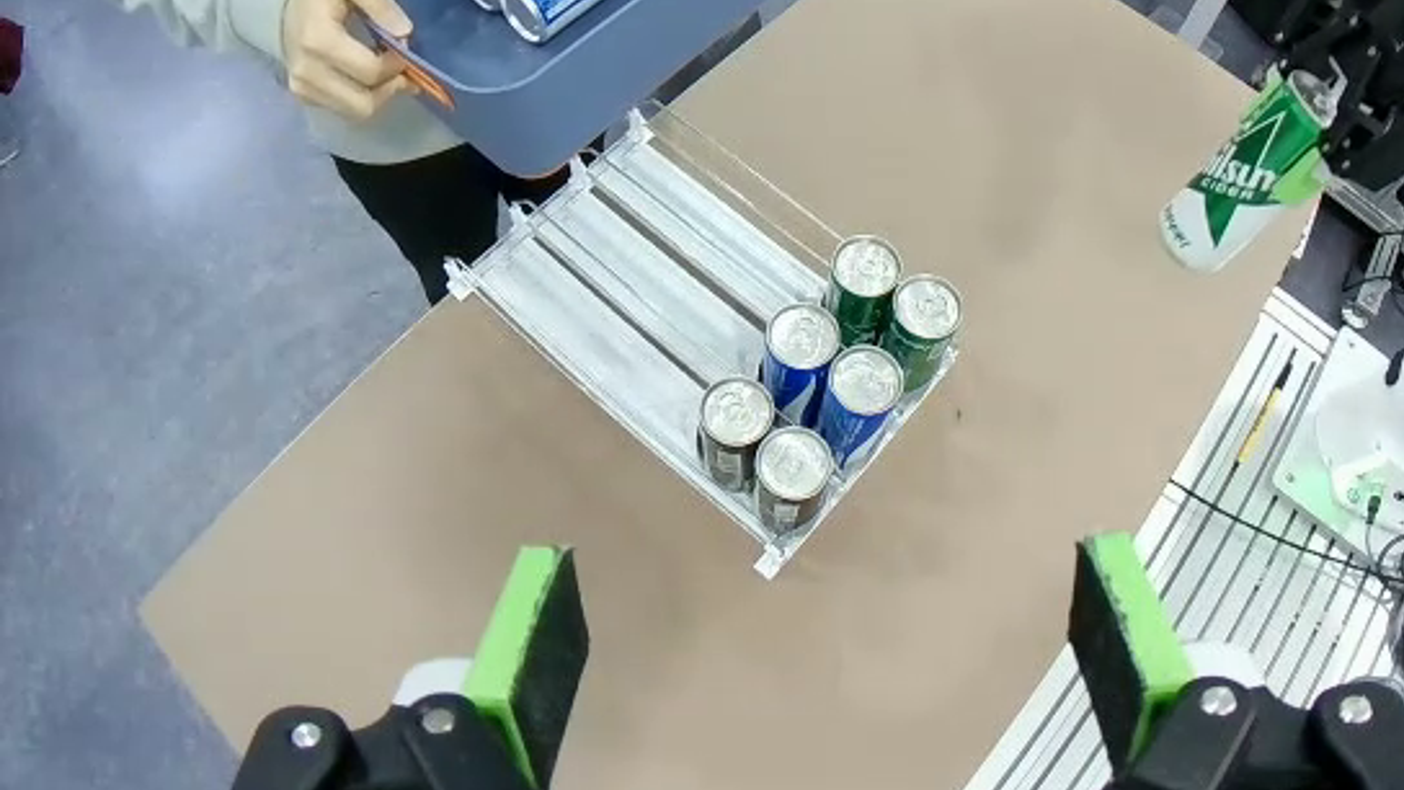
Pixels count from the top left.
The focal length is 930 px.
1. Which would take more wrapping paper to cover completely, the blue bin at x=530, y=104 or the green can at x=925, y=318?
The blue bin.
2. Lit by the same flash from equal distance, which of the blue bin at x=530, y=104 or the green can at x=925, y=318 would block more of the light?
The blue bin.
